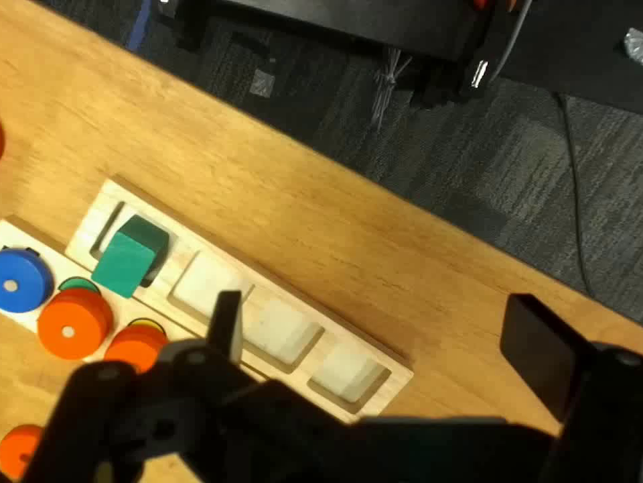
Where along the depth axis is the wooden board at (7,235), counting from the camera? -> Approximately 26.6 cm.
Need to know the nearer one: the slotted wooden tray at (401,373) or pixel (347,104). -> Looks like the slotted wooden tray at (401,373).
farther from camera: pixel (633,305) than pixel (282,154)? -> yes
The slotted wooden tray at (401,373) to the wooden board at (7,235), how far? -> roughly 24.4 cm
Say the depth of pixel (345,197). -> Somewhere near 28.8 cm.
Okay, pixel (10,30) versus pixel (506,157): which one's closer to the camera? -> The nearer one is pixel (10,30).
